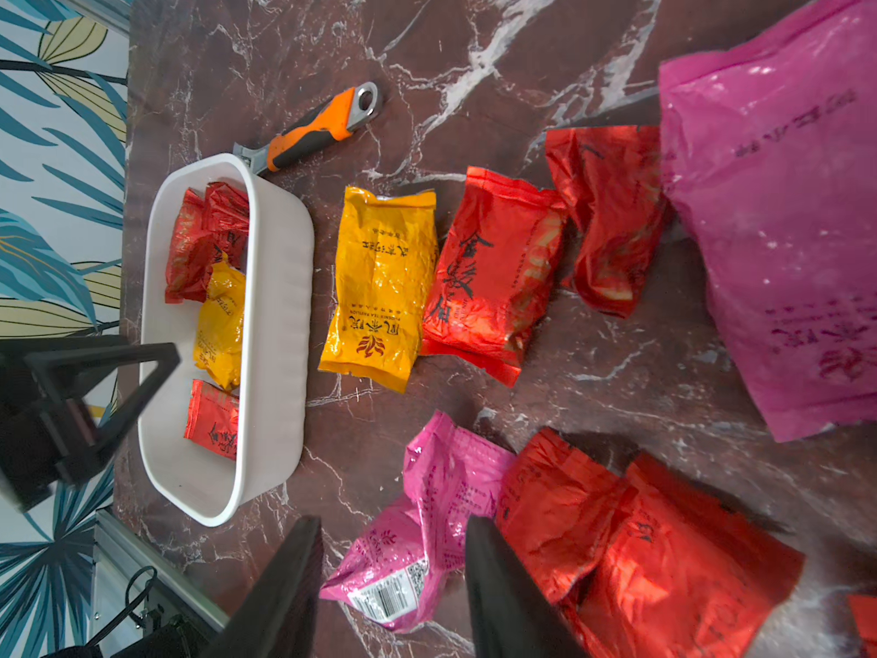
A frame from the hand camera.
Question: What's the distance between the gripper's fingertips and the larger pink sachet at (807, 227)?
Answer: Approx. 146 millimetres.

